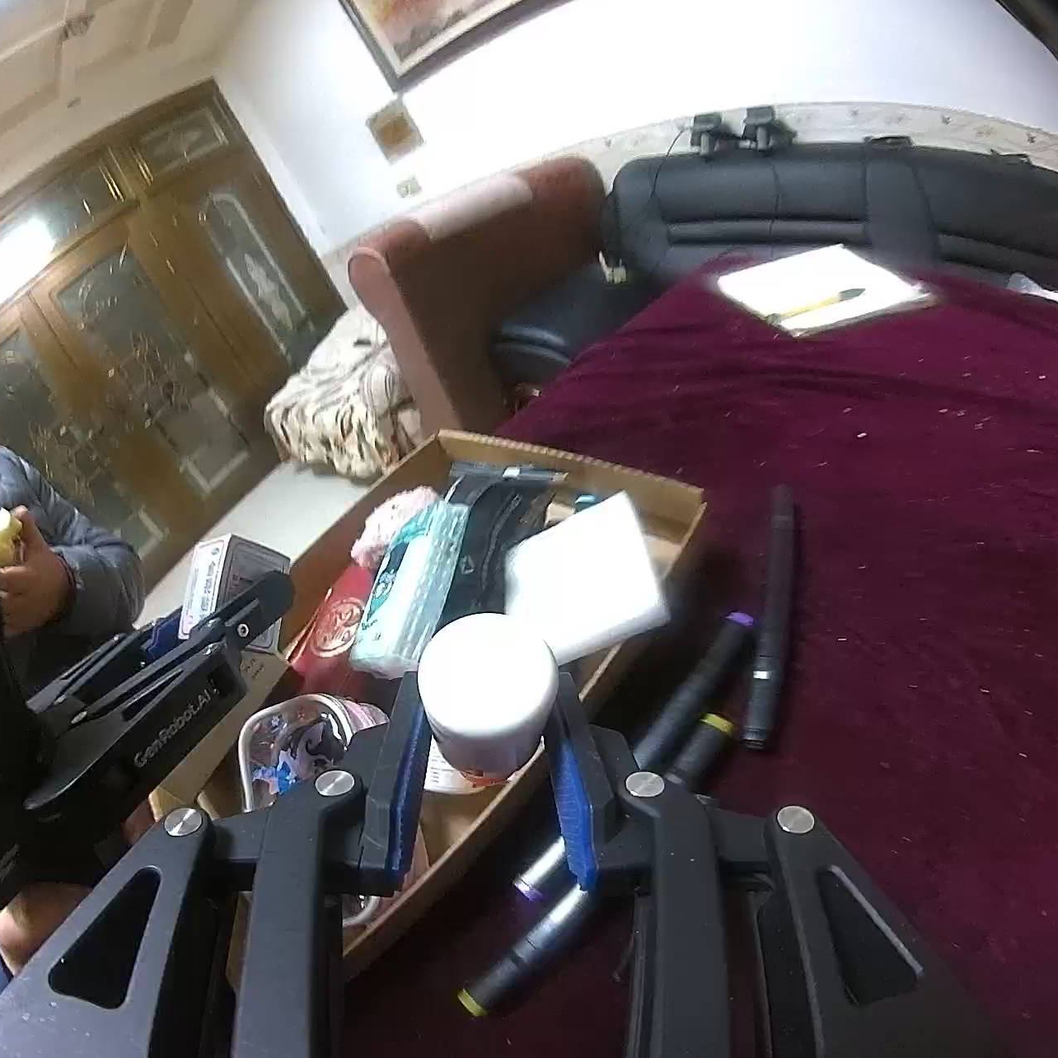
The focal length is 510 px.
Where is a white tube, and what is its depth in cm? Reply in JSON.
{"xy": [486, 688], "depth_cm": 9.6}
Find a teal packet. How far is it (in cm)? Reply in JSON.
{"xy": [412, 601], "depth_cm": 20.5}
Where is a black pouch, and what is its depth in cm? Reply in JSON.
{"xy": [494, 548], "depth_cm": 23.9}
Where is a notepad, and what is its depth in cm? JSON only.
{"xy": [820, 288], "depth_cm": 36.9}
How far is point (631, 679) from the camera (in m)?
0.213
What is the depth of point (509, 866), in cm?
17.2
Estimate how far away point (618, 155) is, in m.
1.311
